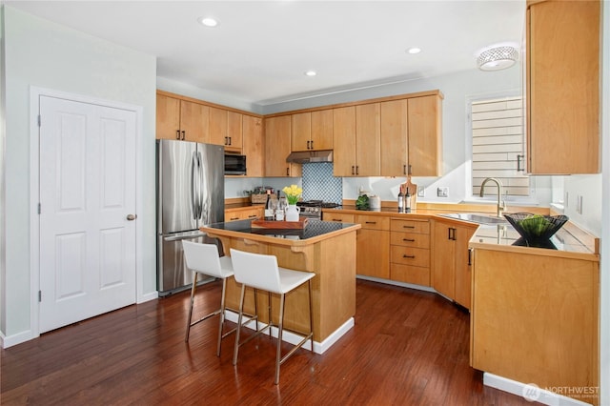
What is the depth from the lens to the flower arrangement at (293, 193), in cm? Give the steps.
Edges: (292, 184), (292, 205)
True size across the view ≈ 17.1 cm
Size in pixels = 205 - 184 = 21 px
Focal length ≈ 320 px
Distance from the camera = focal length × true size / size in pixels = 320 × 17.1 / 21 = 260.6 cm
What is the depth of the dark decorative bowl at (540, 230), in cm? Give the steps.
Edges: (504, 216), (568, 220)
True size across the view ≈ 39.5 cm
Size in pixels = √((568 - 504)² + (220 - 216)²) = 64 px
Distance from the camera = focal length × true size / size in pixels = 320 × 39.5 / 64 = 197.5 cm
